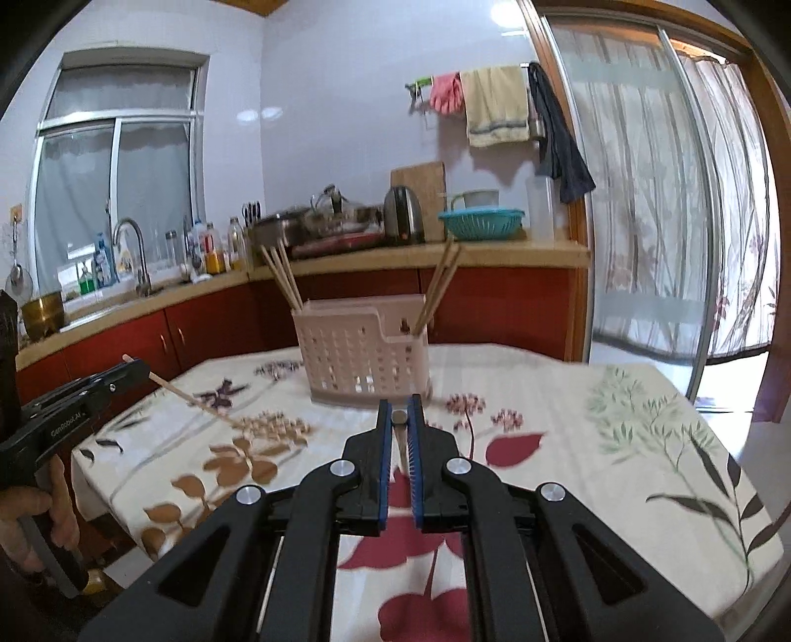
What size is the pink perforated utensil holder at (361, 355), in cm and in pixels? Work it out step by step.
Real span: about 15.5 cm
Opposite edges: (358, 298), (364, 407)
Span in pixels = sqrt((364 - 358)^2 + (407 - 298)^2) = 109 px
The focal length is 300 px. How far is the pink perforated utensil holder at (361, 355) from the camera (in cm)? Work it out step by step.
Depth = focal length * real span / span in pixels = 300 * 15.5 / 109 = 42.7 cm
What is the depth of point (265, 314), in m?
1.091
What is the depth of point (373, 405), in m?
0.416
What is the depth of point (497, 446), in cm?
31.1
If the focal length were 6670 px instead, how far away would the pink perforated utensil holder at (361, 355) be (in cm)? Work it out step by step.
Depth = focal length * real span / span in pixels = 6670 * 15.5 / 109 = 948.5 cm
